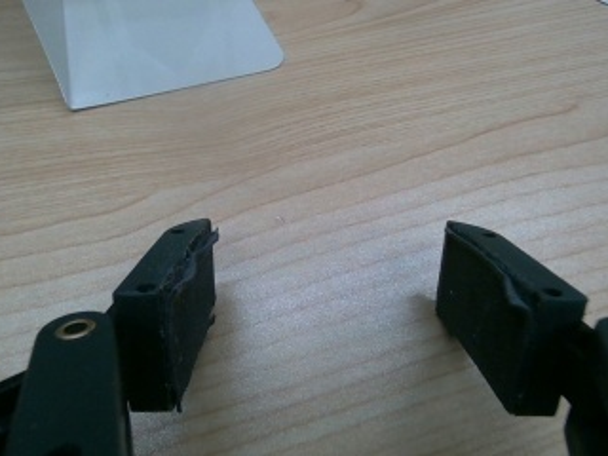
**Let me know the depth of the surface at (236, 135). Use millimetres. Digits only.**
142

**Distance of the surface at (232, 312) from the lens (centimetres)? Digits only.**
10.5

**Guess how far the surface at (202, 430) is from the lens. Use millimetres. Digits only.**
89

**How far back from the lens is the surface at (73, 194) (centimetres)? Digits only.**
12.5

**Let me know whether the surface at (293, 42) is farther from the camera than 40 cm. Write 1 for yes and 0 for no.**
0

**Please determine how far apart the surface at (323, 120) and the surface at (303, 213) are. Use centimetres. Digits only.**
4.2

